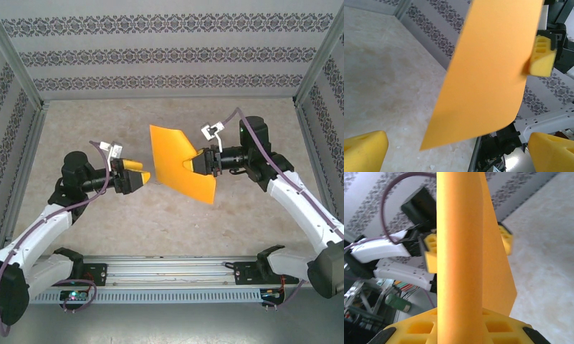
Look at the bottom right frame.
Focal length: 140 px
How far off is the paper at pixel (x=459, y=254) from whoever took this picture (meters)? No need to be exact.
~0.05 meters
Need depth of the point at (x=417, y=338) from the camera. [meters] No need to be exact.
~0.06 meters
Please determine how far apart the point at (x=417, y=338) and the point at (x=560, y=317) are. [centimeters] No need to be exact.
~36 centimeters
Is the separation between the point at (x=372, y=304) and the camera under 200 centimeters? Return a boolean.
false
